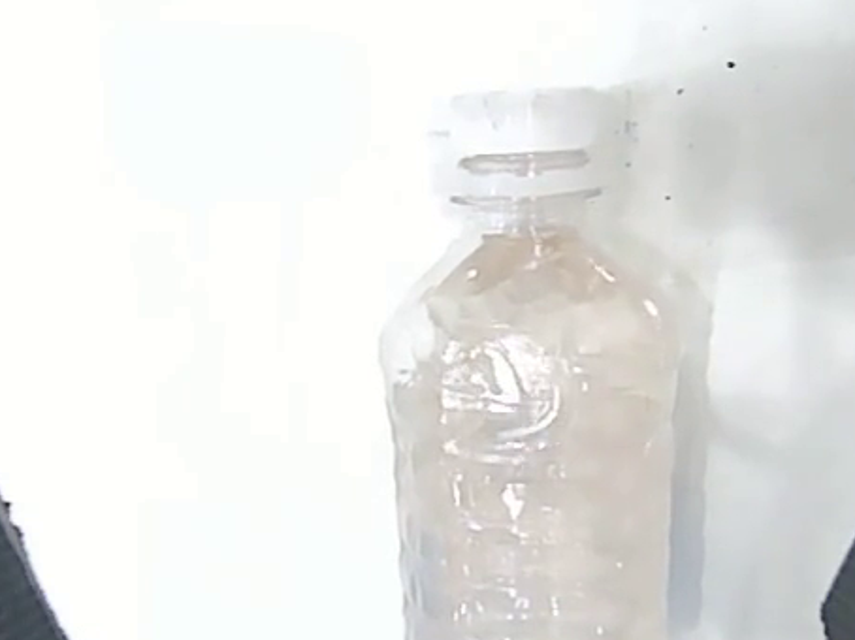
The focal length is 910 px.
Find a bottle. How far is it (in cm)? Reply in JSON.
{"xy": [532, 360], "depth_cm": 19.1}
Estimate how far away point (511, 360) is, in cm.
19.2
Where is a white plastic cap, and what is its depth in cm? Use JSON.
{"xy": [507, 166], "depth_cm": 17.9}
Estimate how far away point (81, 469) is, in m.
0.288
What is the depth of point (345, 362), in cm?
24.9
